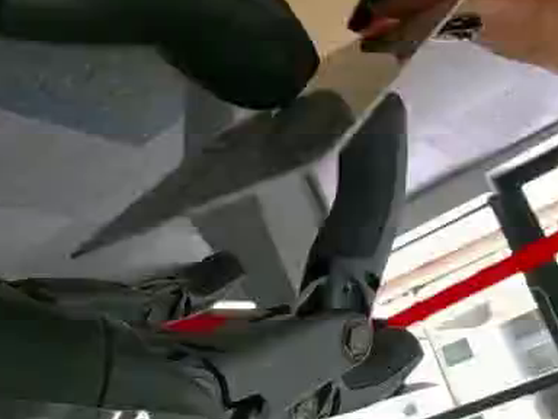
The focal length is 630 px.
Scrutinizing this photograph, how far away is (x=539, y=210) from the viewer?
130.52 inches

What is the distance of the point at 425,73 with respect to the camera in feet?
7.23

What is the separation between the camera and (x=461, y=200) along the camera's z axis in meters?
3.29

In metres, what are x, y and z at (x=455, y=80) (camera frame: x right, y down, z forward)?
(0.670, -0.489, 2.337)

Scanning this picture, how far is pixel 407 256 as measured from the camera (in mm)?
3803

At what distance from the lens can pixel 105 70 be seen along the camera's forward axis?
167.9 centimetres

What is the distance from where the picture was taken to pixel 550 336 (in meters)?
3.08

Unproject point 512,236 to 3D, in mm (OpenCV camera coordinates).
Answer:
(1252, 143, 3320)

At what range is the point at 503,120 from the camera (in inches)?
110.79

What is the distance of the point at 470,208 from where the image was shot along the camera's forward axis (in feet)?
11.10

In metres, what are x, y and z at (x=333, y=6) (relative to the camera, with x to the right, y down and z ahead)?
(0.048, -0.176, 0.537)

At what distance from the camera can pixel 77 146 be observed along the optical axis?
1.96 m
